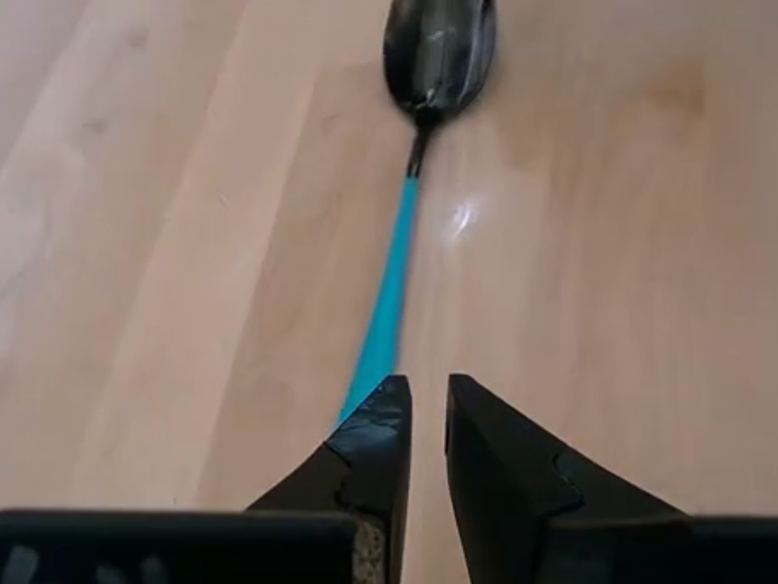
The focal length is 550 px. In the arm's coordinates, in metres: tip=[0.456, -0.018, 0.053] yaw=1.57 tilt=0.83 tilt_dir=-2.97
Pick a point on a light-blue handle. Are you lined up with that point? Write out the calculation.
Light-blue handle: at (377, 360)
Where the gripper would land, going straight down: (444, 462)
Gap right in the picture ≈ -0.018 m
Gap up in the picture ≈ 0.031 m
Picture right, in the arm's axes = (cos(yaw), sin(yaw)) = (cos(1.57), sin(1.57)) = (0.001, 1.000)
Picture up, in the arm's axes = (-sin(yaw), cos(yaw)) = (-1.000, 0.001)
Move = gap right · picture right + gap up · picture up = -0.018 · (0.001, 1.000) + 0.031 · (-1.000, 0.001) = (-0.031, -0.018) m
Goal = tip + move = (0.456, -0.018) + (-0.031, -0.018) = (0.425, -0.036) m
Distance to move = √((-0.031)² + (-0.018)²) = 0.036 m
Lined up (within 0.02 m)? 0.036 ≥ 0.02, so no
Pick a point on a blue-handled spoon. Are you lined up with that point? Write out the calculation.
Blue-handled spoon: at (441, 31)
Where the gripper would land, going straight down: (444, 462)
Gap right in the picture ≈ 0.010 m
Gap up in the picture ≈ 0.143 m
Picture right, in the arm's axes = (cos(yaw), sin(yaw)) = (cos(1.57), sin(1.57)) = (0.001, 1.000)
Picture up, in the arm's axes = (-sin(yaw), cos(yaw)) = (-1.000, 0.001)
Move = gap right · picture right + gap up · picture up = 0.010 · (0.001, 1.000) + 0.143 · (-1.000, 0.001) = (-0.143, 0.010) m
Goal = tip + move = (0.456, -0.018) + (-0.143, 0.010) = (0.313, -0.008) m
Distance to move = √((-0.143)² + 0.010²) = 0.143 m
Lined up (within 0.02 m)? 0.143 ≥ 0.02, so no
